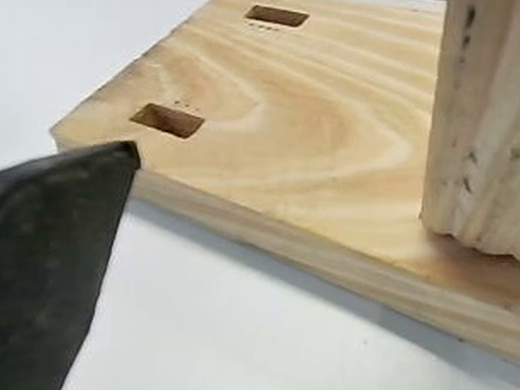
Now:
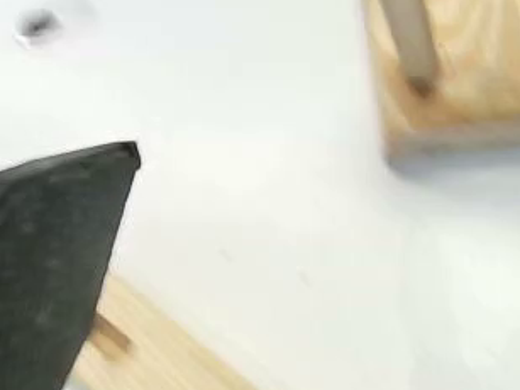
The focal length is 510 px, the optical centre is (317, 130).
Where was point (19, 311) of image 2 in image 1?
on the gripper
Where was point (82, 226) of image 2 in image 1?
on the gripper
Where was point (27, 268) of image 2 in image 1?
on the gripper
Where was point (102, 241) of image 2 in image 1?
on the gripper
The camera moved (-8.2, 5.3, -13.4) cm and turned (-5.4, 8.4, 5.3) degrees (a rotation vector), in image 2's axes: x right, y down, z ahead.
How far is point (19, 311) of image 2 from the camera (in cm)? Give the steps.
Match in image 1: it moves with the camera, so can't triangulate
Estimated depth ≈ 6.5 cm
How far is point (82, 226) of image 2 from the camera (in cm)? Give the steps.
Match in image 1: it moves with the camera, so can't triangulate
Estimated depth ≈ 8.1 cm
